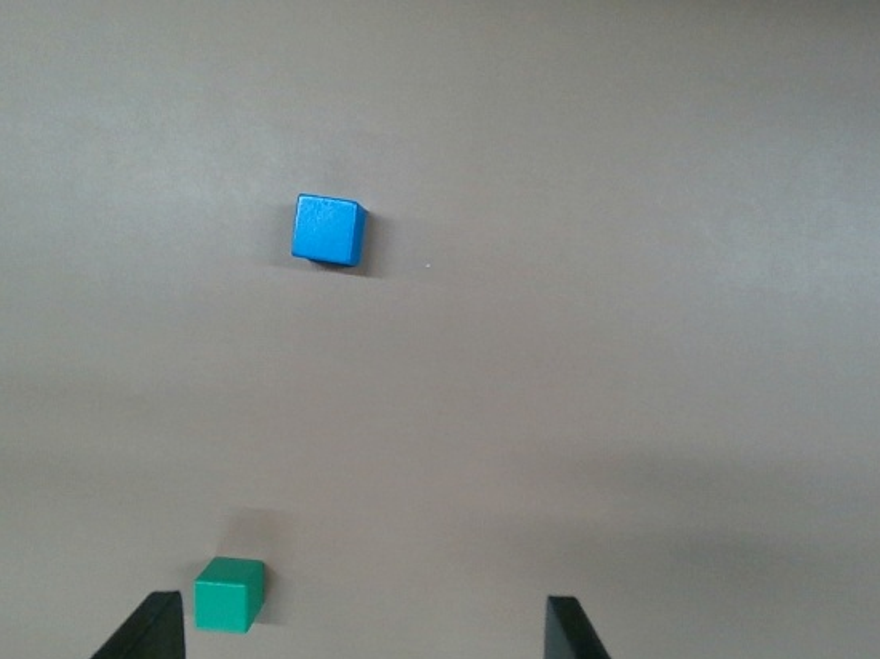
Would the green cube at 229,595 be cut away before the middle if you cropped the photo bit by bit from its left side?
yes
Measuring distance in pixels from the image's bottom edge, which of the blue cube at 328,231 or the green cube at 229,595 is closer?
the green cube
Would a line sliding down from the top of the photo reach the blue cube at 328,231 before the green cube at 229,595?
yes
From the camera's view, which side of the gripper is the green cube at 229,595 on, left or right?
left
